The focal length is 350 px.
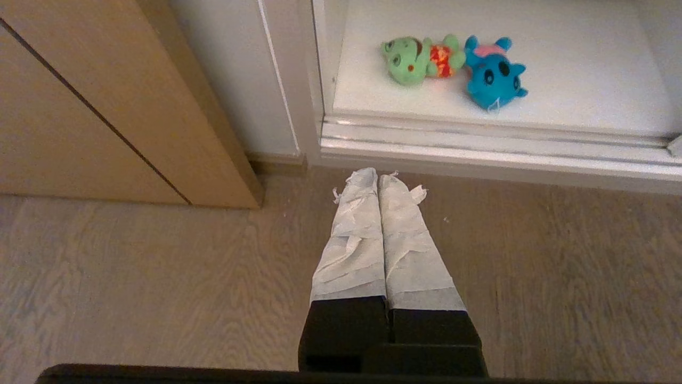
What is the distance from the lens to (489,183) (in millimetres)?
768

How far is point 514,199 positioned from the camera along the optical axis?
29.57 inches

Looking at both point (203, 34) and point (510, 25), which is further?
point (510, 25)

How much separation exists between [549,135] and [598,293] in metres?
0.330

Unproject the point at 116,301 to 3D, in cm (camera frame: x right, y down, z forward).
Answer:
(-44.8, 20.7, 68.0)

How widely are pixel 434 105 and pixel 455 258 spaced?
335mm

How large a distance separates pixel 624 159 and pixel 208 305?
89.2cm

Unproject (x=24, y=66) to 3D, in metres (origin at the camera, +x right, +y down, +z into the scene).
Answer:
(-0.369, -0.152, 0.399)

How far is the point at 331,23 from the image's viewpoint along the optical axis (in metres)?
0.649

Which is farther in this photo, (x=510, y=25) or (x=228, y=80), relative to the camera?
(x=510, y=25)

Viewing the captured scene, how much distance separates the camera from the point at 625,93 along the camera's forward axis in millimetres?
767

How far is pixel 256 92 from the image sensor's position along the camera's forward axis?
0.571 meters

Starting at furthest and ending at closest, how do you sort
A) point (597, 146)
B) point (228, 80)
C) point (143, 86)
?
1. point (597, 146)
2. point (228, 80)
3. point (143, 86)

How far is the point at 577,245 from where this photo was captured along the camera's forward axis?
0.705m

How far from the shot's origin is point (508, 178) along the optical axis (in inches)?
30.21

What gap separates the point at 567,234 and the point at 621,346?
219 mm

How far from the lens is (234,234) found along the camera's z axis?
0.728 meters

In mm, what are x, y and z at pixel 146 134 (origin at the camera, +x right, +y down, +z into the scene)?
(-288, -92, 505)

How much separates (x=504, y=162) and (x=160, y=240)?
74.3cm

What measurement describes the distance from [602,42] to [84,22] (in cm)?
102.8

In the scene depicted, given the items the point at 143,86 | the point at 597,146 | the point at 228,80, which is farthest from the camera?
the point at 597,146

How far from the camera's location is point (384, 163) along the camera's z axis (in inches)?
29.96
